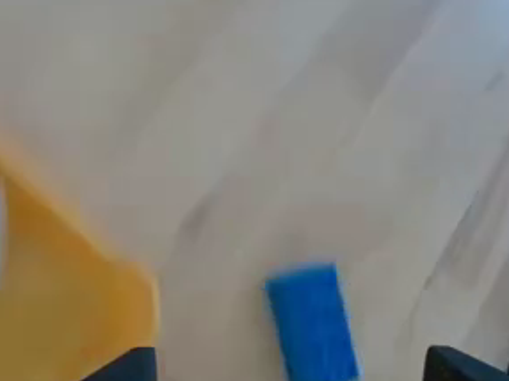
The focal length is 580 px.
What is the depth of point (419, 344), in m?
0.358
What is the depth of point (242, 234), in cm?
29.9
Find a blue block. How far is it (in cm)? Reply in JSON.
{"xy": [303, 292], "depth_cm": 29.6}
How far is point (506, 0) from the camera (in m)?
0.382
